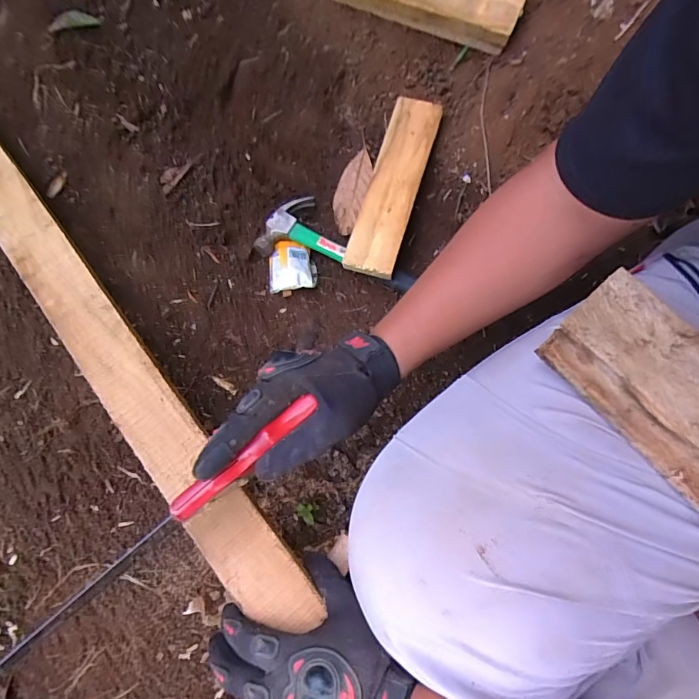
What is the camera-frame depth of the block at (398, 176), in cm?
55.3
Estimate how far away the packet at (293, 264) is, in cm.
56.2
